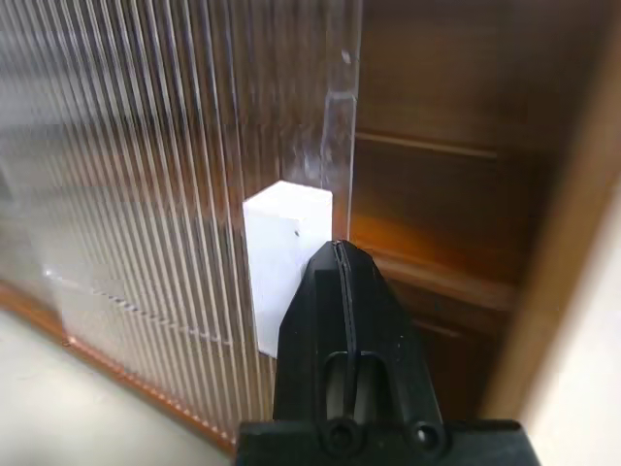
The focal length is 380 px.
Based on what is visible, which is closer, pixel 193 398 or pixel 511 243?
pixel 511 243

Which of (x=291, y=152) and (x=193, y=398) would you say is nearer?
(x=291, y=152)

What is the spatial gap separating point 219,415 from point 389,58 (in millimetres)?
233

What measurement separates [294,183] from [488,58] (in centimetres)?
6.7

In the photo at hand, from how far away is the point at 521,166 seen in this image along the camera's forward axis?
0.12 meters

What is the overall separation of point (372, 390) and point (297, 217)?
0.143 feet

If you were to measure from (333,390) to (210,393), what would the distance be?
0.18 metres

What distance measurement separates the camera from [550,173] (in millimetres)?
115

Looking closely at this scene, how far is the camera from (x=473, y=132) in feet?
0.40

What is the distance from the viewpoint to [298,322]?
0.08 metres

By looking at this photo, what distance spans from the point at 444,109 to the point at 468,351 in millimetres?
94

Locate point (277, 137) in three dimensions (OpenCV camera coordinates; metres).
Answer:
(-0.008, -0.029, 0.116)

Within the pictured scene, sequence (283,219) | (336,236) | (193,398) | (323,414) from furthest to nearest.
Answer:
(193,398)
(336,236)
(283,219)
(323,414)

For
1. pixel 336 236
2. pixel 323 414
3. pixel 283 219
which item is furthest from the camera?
pixel 336 236

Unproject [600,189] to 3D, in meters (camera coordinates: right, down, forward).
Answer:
(0.085, -0.012, 0.110)

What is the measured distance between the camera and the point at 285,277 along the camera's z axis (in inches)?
4.07

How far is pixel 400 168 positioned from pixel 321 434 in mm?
91

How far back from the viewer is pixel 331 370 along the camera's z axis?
0.230ft

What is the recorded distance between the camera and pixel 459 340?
151 millimetres

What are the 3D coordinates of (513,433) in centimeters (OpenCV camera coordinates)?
(3.1, 3.0, 5.6)

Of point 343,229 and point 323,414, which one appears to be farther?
point 343,229

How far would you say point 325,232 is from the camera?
107mm

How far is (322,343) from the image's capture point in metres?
0.07
